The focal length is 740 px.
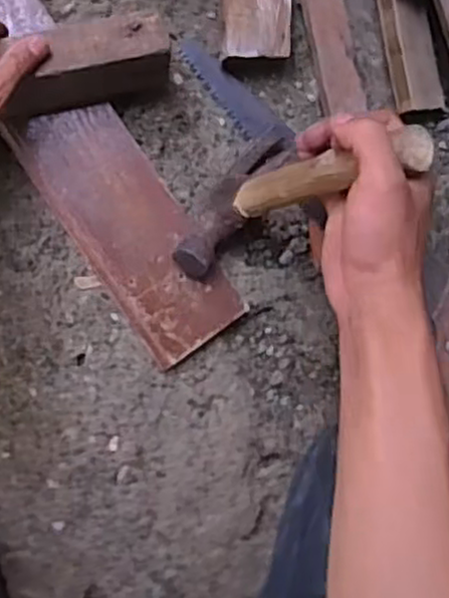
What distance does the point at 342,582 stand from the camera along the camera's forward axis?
1.272 feet

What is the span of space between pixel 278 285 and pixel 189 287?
0.079 meters

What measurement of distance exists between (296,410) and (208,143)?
0.759 ft

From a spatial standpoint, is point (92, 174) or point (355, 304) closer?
point (355, 304)

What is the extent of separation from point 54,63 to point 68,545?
366 millimetres

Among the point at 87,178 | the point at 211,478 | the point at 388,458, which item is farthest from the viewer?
the point at 211,478

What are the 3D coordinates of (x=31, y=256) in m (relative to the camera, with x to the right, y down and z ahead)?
(-0.152, -0.034, 0.574)

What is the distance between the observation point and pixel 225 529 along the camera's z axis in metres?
0.625

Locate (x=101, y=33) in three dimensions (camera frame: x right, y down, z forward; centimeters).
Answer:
(-8.8, -19.0, 50.1)

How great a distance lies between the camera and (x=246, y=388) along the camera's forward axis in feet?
2.043

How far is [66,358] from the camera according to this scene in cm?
58.9

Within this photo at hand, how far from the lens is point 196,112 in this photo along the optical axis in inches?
23.17

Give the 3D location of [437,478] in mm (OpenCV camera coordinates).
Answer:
(102, 83, 383)

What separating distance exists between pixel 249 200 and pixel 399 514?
23.2cm

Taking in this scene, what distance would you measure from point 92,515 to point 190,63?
36.4cm

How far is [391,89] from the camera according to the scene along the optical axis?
0.594 metres

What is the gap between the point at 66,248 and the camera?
0.578 metres

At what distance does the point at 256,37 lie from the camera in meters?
0.556

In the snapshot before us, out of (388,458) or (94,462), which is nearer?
(388,458)

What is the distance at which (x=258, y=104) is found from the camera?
597mm

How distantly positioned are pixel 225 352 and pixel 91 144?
0.199m

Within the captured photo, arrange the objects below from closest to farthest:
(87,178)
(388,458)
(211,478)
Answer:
(388,458), (87,178), (211,478)
